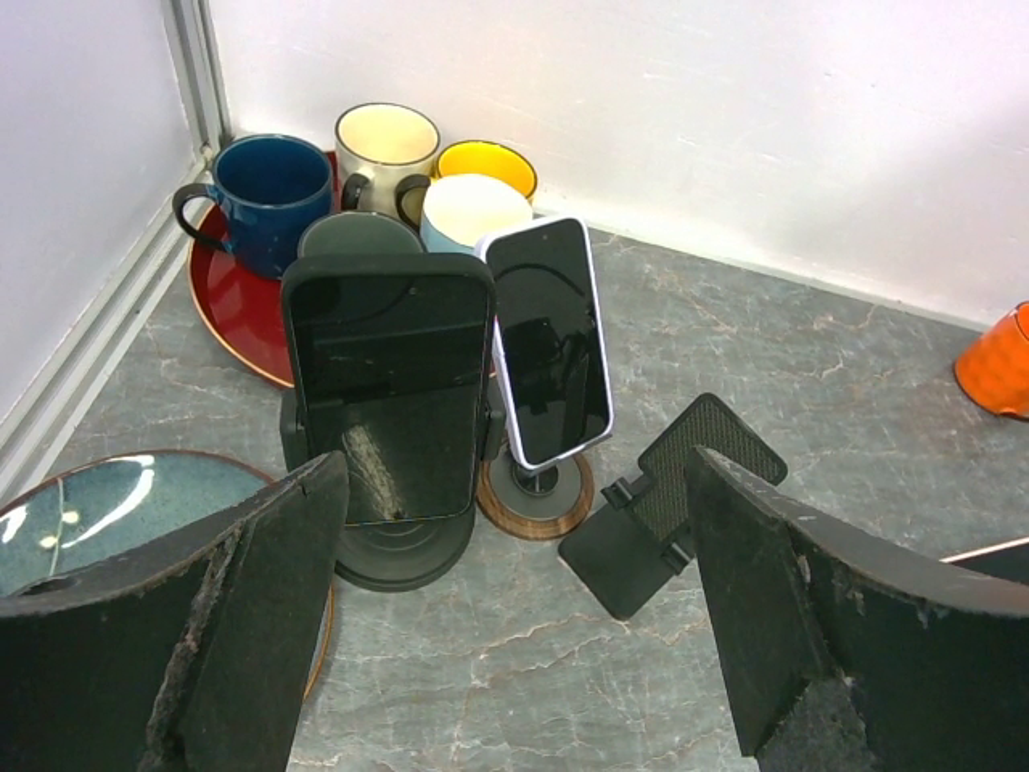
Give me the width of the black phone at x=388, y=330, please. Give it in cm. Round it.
about 7cm
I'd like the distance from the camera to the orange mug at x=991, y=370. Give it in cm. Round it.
about 62cm
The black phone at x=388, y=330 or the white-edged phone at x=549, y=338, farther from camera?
the white-edged phone
